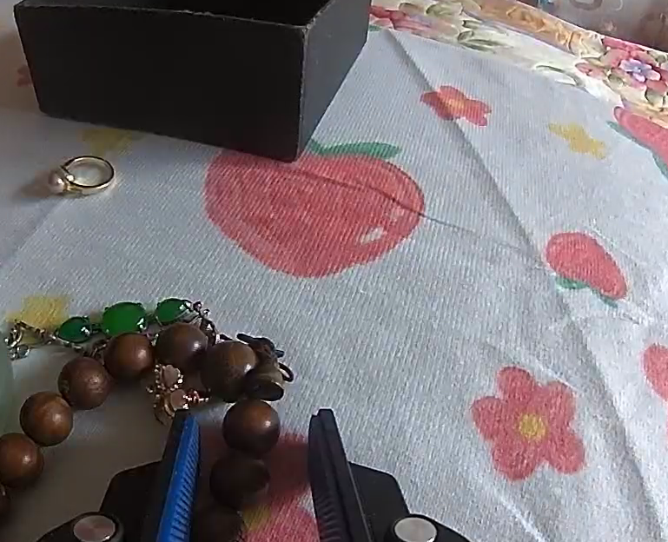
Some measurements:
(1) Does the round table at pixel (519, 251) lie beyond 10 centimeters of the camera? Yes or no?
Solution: Yes.
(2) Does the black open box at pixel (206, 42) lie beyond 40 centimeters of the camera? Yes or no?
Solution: No.
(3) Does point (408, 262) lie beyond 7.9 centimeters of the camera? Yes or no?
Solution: Yes.
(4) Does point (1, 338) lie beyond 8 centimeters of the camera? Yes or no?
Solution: Yes.
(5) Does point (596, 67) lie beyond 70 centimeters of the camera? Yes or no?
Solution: Yes.
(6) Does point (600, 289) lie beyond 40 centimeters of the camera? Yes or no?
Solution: No.
